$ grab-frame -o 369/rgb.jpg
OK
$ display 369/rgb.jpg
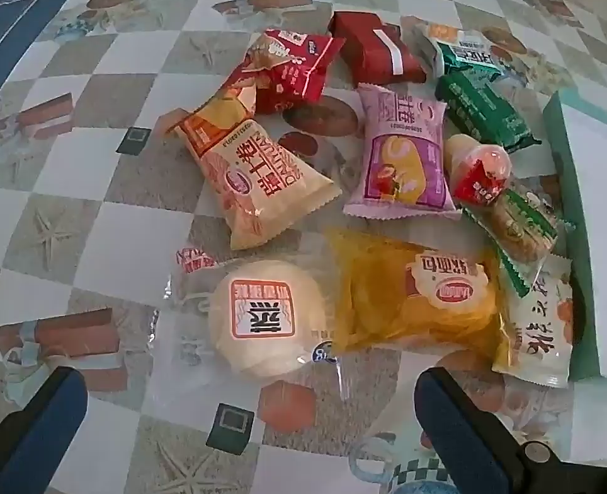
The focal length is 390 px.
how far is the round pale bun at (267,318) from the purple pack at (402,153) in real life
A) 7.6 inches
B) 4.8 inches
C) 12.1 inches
B)
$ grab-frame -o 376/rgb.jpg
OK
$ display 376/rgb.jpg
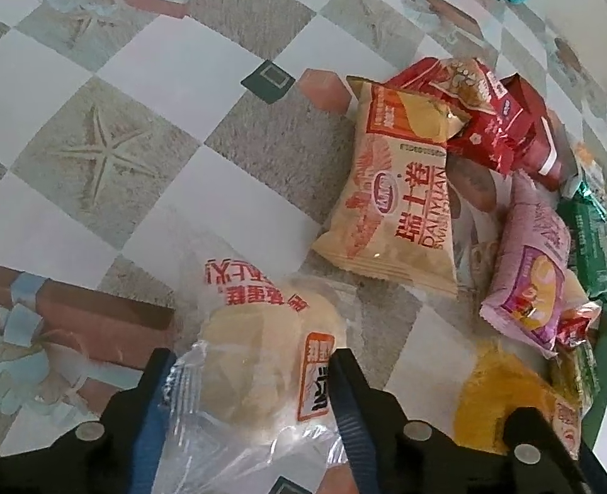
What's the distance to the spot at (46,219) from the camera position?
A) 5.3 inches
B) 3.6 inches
A)
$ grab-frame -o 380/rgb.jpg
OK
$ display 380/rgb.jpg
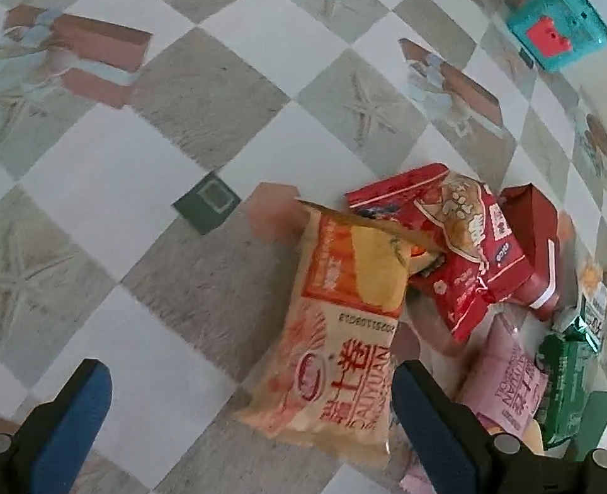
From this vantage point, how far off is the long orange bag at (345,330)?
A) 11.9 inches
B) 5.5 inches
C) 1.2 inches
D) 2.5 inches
B)
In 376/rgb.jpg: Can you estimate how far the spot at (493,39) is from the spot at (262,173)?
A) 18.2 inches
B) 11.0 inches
B)
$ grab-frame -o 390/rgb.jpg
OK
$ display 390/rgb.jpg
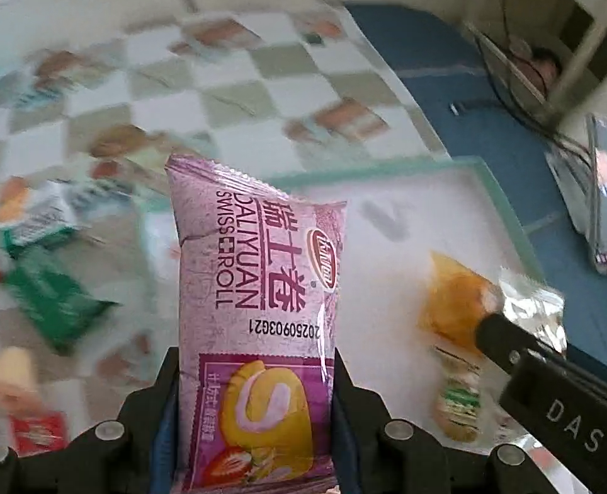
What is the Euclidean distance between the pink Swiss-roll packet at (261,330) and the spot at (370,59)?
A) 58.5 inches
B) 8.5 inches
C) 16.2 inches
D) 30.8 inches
C)
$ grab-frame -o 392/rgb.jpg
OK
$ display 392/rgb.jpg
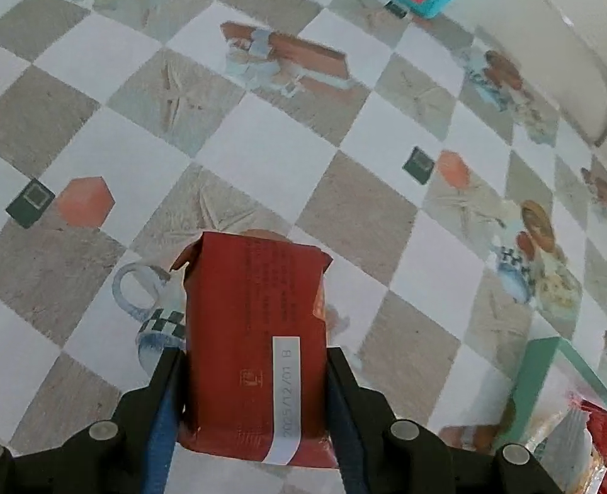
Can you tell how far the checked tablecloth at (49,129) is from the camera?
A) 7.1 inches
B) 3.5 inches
A)
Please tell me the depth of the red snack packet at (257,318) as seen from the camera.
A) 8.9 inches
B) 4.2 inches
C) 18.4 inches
B)
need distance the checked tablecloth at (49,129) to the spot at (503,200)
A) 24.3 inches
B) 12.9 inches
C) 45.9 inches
B)
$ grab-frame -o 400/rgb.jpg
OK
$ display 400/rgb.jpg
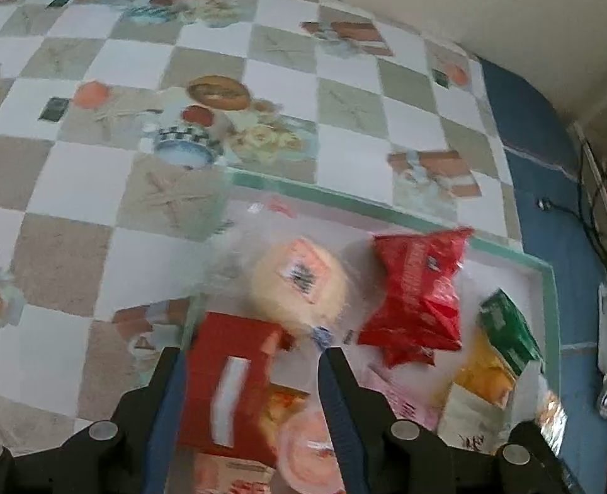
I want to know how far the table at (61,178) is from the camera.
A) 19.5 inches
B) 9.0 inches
B)
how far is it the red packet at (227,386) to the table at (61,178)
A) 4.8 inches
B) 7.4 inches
B)
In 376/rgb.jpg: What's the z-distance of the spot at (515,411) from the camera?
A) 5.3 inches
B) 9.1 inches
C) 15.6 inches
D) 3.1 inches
A)
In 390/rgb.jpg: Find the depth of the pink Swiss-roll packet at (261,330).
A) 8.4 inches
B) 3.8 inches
B)
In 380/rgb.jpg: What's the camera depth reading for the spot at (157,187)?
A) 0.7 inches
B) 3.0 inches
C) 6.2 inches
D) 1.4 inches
C)
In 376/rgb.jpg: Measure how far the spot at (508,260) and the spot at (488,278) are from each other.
0.9 inches
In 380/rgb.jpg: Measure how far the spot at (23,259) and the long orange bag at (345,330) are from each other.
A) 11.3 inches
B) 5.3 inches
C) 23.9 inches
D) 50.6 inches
B)
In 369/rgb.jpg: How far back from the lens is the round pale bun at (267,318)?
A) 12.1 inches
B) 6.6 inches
B)
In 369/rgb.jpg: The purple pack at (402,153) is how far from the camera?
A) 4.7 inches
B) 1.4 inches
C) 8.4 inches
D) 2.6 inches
C)
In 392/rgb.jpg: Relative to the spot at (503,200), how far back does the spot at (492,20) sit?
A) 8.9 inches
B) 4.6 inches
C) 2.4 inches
C)
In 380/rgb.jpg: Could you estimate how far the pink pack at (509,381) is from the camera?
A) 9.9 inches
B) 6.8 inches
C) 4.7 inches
B)
